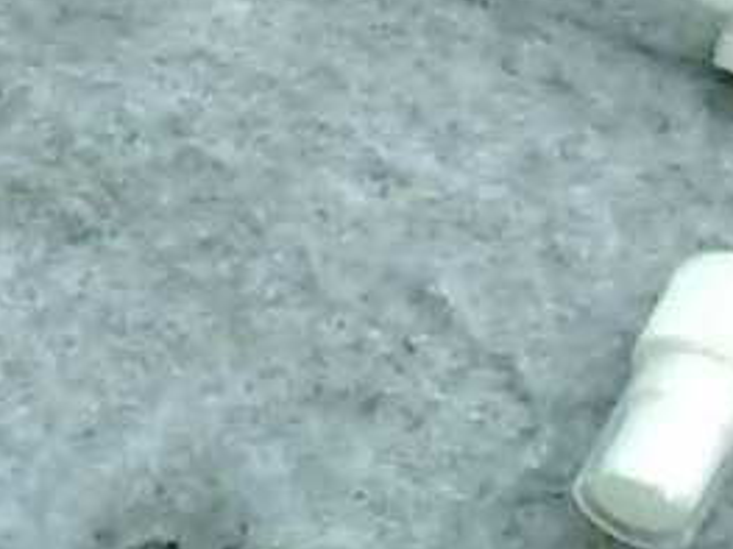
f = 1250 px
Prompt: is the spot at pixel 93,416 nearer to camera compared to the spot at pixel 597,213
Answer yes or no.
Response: Yes.

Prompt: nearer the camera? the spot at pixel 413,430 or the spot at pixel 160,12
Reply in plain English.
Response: The spot at pixel 413,430, I think.

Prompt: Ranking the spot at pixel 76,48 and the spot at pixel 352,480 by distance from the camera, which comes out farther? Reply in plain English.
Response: The spot at pixel 76,48 is deeper.

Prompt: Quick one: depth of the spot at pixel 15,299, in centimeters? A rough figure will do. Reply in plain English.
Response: The camera is 19 cm from the spot at pixel 15,299.

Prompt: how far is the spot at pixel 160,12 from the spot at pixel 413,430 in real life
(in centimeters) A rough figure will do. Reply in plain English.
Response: Just about 9 cm.

